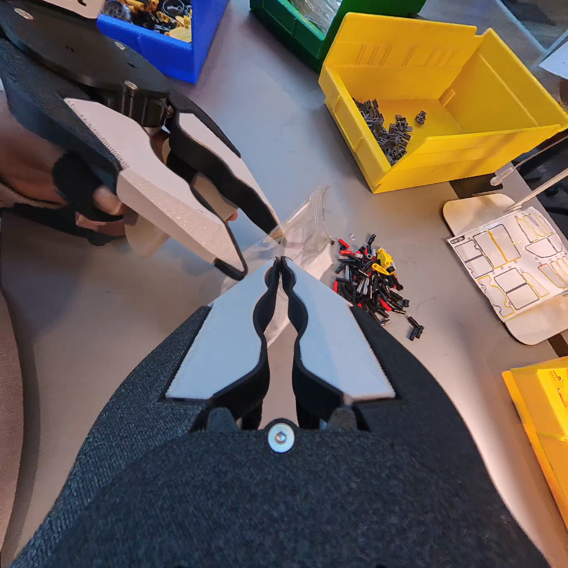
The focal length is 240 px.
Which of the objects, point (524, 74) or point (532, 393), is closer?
point (532, 393)

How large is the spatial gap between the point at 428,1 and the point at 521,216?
364.4 cm

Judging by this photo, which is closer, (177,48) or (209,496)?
(209,496)

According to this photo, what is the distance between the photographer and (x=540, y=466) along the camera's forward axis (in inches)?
10.07

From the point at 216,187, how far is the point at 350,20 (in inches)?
13.32

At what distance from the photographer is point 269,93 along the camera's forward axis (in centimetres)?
37.3

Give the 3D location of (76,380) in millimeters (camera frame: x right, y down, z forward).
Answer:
(-174, 81, 199)

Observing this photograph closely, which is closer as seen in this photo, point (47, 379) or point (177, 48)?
point (47, 379)

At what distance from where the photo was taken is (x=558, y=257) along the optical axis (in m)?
0.342

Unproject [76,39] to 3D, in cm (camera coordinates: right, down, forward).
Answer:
(-10.3, -12.2, 11.9)

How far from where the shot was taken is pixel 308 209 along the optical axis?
0.512ft

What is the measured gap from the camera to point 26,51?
99 mm

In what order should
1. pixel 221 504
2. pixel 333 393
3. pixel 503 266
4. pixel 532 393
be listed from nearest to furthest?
pixel 221 504, pixel 333 393, pixel 532 393, pixel 503 266

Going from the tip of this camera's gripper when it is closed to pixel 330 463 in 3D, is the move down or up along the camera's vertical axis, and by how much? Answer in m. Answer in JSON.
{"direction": "down", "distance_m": 0.050}

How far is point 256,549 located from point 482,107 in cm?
61.9

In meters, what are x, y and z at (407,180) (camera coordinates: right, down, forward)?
(0.175, -0.147, 0.338)

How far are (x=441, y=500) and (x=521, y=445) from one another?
351 mm

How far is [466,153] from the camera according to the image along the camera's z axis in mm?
310

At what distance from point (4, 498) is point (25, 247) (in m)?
0.198

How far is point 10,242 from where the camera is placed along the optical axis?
223mm

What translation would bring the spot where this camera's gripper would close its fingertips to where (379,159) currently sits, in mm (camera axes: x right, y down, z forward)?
(119, -141, 146)

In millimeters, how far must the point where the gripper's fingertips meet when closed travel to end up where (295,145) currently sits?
271

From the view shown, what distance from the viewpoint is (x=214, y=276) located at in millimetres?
255

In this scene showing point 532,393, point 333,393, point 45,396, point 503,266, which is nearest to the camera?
point 333,393

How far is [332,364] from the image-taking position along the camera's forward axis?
72 mm

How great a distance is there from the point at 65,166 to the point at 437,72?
1.877 feet

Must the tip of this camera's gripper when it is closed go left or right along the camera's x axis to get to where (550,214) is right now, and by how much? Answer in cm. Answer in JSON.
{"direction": "right", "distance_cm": 172.0}
